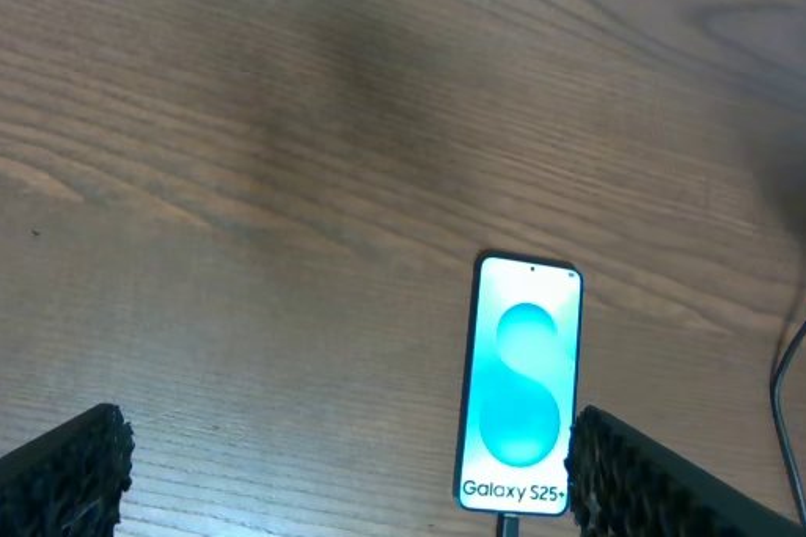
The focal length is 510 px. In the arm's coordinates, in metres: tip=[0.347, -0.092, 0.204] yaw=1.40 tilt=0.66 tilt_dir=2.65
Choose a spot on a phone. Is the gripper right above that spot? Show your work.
Phone: pixel (519, 385)
Spot straight below the gripper: (267, 369)
Offset right in the image ≈ 0.156 m
Offset up in the image ≈ -0.011 m
Image right, in the arm's axes = (cos(yaw), sin(yaw)) = (cos(1.40), sin(1.40)) = (0.170, 0.985)
Image up, in the arm's axes = (-sin(yaw), cos(yaw)) = (-0.985, 0.170)
Move = offset right × image right + offset up × image up = 0.156 × (0.170, 0.985) + (-0.011) × (-0.985, 0.170) = (0.037, 0.152) m
Goal = tip + move = (0.347, -0.092) + (0.037, 0.152) = (0.384, 0.060) m
Distance to move = √(0.037² + 0.152²) = 0.156 m
Lined up (within 0.02 m)? 0.156 ≥ 0.02, so no
